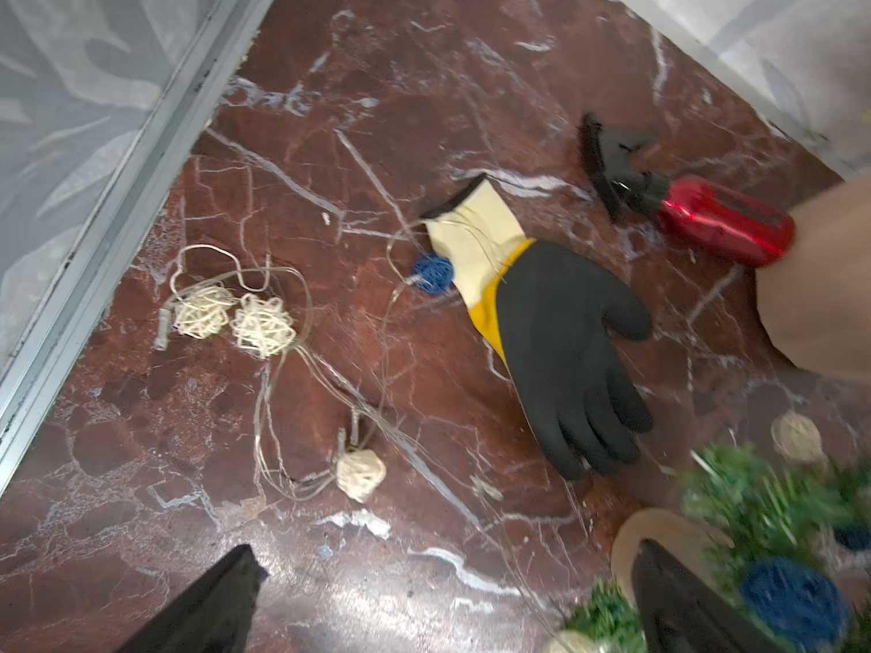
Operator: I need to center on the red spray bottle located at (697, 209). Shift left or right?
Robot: Right.
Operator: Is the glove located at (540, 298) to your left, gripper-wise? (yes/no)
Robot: No.
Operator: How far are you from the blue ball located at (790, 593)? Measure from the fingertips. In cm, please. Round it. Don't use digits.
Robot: Eighteen centimetres.
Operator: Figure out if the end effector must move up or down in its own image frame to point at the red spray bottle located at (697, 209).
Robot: Up.
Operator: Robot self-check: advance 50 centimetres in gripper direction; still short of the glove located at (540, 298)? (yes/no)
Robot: No.
